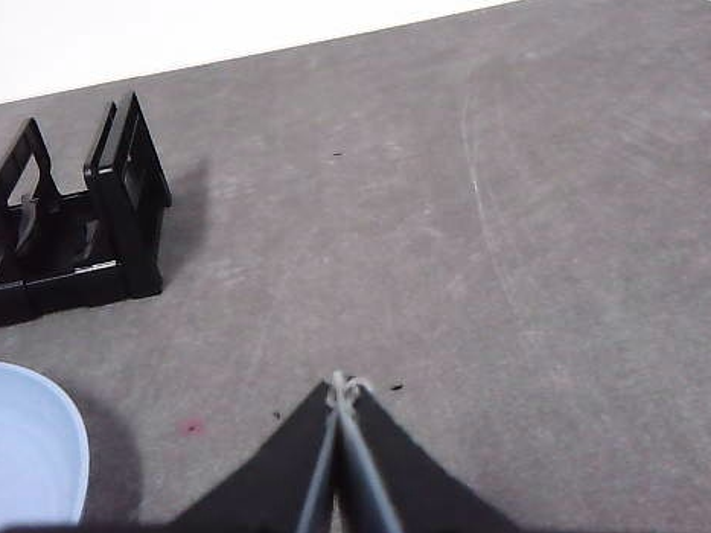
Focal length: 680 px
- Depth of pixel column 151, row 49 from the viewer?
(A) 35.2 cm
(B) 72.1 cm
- B
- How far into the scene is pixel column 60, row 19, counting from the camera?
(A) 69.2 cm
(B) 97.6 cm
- A
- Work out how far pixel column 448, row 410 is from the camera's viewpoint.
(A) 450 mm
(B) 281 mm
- B
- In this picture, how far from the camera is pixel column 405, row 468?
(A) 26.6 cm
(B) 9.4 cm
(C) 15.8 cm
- B
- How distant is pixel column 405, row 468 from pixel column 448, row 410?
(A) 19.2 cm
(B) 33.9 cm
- A
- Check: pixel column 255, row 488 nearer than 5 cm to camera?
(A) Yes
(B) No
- B
